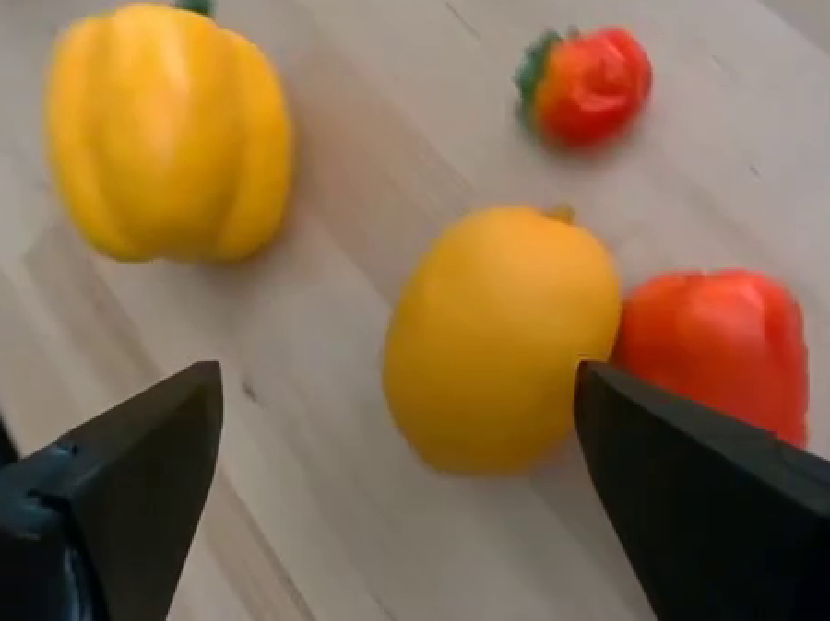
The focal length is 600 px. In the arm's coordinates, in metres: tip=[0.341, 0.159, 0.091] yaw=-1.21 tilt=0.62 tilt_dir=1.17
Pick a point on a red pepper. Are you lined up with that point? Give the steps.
Red pepper: pixel (711, 336)
Going straight down, the gripper lands at: (472, 374)
Gap right in the picture ≈ 0.052 m
Gap up in the picture ≈ 0.009 m
Picture right, in the arm's axes = (cos(yaw), sin(yaw)) = (cos(-1.21), sin(-1.21)) = (0.353, -0.936)
Picture up, in the arm's axes = (-sin(yaw), cos(yaw)) = (0.936, 0.353)
Move = gap right · picture right + gap up · picture up = 0.052 · (0.353, -0.936) + 0.009 · (0.936, 0.353) = (0.027, -0.045) m
New position = tip + move = (0.341, 0.159) + (0.027, -0.045) = (0.368, 0.114) m
Length of the move = √(0.027² + (-0.045)²) = 0.052 m
Lined up (within 0.02 m)? 0.052 ≥ 0.02, so no
